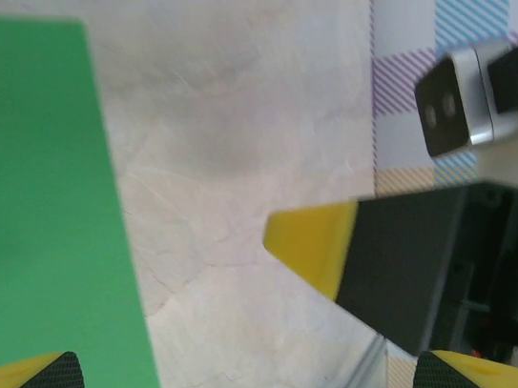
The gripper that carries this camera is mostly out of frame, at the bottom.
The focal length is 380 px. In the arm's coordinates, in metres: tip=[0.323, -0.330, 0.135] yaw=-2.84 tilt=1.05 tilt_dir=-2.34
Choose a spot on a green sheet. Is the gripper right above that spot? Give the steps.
Green sheet: at (40, 281)
Where the gripper would land: (13, 311)
Gap right in the picture ≈ 0.012 m
Gap up in the picture ≈ 0.011 m
Picture right, in the arm's axes = (cos(yaw), sin(yaw)) = (cos(-2.84), sin(-2.84)) = (-0.955, -0.297)
Picture up, in the arm's axes = (-sin(yaw), cos(yaw)) = (0.297, -0.955)
Move = gap right × picture right + gap up × picture up = 0.012 × (-0.955, -0.297) + 0.011 × (0.297, -0.955) = (-0.008, -0.014) m
New position = tip + move = (0.323, -0.330) + (-0.008, -0.014) = (0.315, -0.344) m
Length of the move = √((-0.008)² + (-0.014)²) = 0.016 m
Lined up (within 0.02 m)? 0.016 < 0.02, so yes
